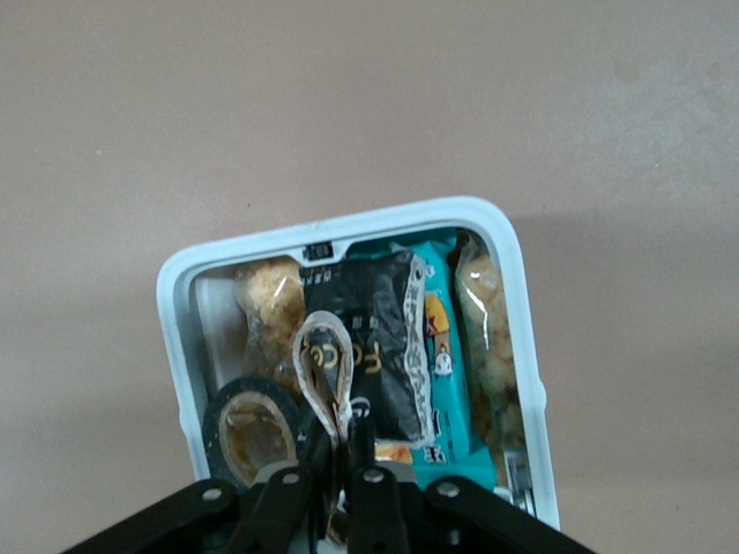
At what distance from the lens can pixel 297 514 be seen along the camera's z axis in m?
0.101

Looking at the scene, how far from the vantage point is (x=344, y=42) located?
279mm

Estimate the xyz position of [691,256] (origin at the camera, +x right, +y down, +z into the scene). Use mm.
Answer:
(178, -12, 247)

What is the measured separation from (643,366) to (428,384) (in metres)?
0.156

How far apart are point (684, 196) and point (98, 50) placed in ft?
1.303

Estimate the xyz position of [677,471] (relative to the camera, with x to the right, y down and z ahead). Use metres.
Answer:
(0.178, 0.113, 0.259)

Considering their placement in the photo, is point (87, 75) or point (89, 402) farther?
point (89, 402)

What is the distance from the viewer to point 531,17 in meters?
0.253

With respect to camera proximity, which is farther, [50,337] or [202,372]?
[50,337]

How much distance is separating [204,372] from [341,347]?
0.075m

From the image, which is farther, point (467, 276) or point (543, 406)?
point (467, 276)

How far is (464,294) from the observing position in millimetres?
182

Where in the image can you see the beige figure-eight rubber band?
(322, 364)

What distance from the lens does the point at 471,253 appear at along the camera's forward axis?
0.179m

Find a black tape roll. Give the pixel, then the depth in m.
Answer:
(253,427), 0.187 m

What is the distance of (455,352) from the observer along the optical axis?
7.30 inches

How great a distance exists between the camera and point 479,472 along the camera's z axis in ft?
0.587

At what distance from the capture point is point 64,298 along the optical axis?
13.78 inches

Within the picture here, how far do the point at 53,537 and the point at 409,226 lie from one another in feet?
1.409

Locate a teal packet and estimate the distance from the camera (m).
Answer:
(443, 380), 0.184 m

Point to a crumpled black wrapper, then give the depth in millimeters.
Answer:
(377,336), 170 millimeters
